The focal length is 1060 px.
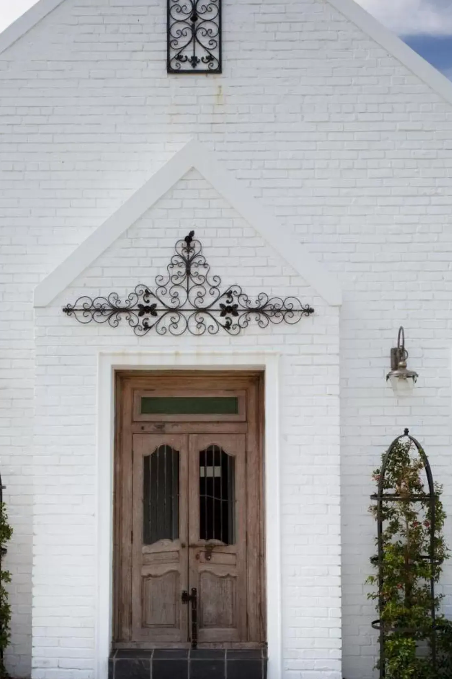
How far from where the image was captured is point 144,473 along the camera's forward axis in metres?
10.1

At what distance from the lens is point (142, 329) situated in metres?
9.52

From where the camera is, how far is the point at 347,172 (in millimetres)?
10460

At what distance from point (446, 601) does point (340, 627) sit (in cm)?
122

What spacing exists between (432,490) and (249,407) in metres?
1.93

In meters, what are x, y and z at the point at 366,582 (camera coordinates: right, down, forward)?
(1.28, 2.23, 9.66)

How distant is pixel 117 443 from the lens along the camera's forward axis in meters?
10.0

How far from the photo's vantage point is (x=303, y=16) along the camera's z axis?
34.9 ft

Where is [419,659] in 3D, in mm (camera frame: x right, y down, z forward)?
(1662, 2738, 9015)

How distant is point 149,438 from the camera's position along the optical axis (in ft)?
33.1

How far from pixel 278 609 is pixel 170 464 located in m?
1.78

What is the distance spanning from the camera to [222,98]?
10572 mm

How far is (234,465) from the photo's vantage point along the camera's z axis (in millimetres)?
10125

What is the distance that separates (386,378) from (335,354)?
0.85m

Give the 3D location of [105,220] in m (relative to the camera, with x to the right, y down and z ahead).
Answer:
(-1.12, -1.11, 9.90)

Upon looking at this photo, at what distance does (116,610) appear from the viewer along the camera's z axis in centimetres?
991

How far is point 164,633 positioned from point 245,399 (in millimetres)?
2353

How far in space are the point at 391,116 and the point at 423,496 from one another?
376 cm
